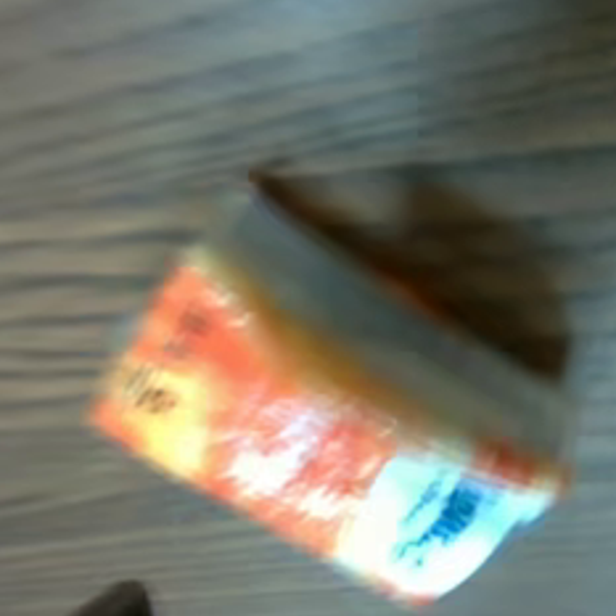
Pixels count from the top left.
**Question:** How long is the packet please?
**Answer:** It's about 7.2 cm long.

**Question:** Edge to edge, how wide is the packet?
**Answer:** It's about 4.8 cm across.

